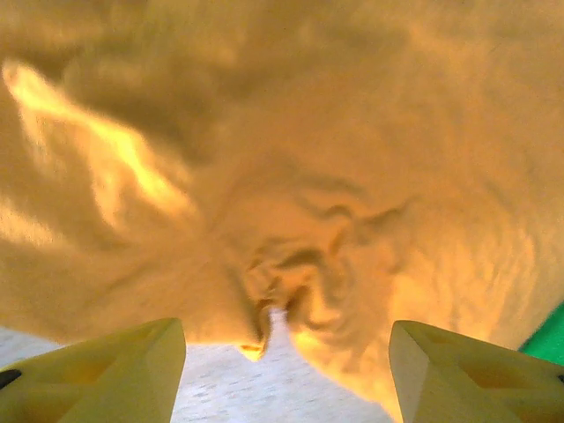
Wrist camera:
From the wrist camera, does the cloth at pixel 339,163 show up left or right of the gripper?
=> Right
